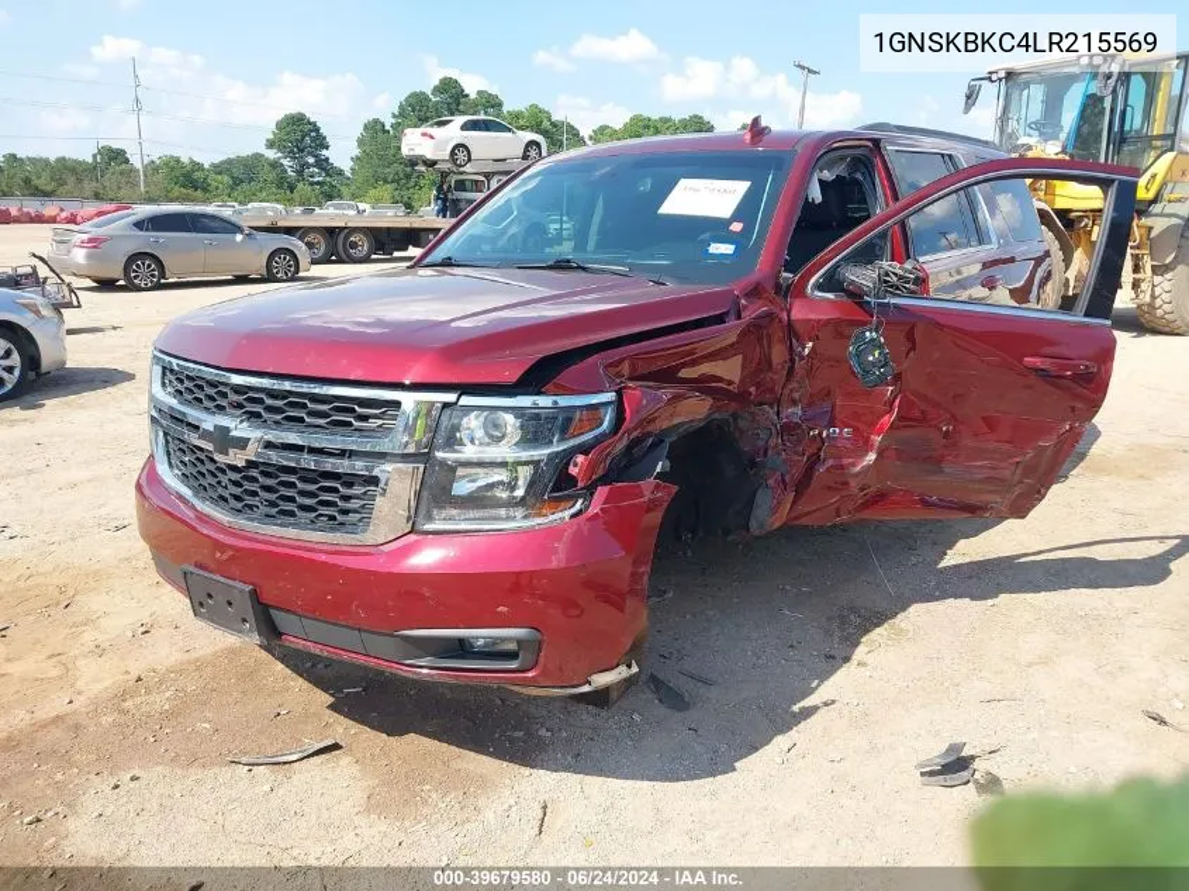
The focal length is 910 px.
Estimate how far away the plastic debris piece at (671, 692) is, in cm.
326.2
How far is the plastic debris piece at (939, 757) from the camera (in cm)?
288.3
